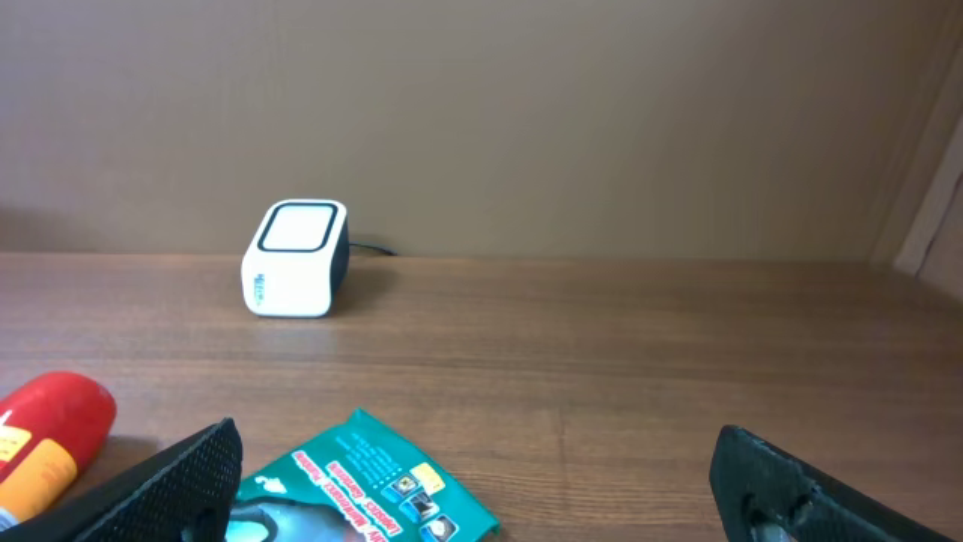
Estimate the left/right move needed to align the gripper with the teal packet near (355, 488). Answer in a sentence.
For the fingers to line up with the teal packet near (355, 488), the hand should shift 71 mm to the left.
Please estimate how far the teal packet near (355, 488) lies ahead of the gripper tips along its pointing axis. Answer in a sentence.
Looking down the gripper's axis, the fingertips are behind the teal packet near (355, 488) by 132 mm.
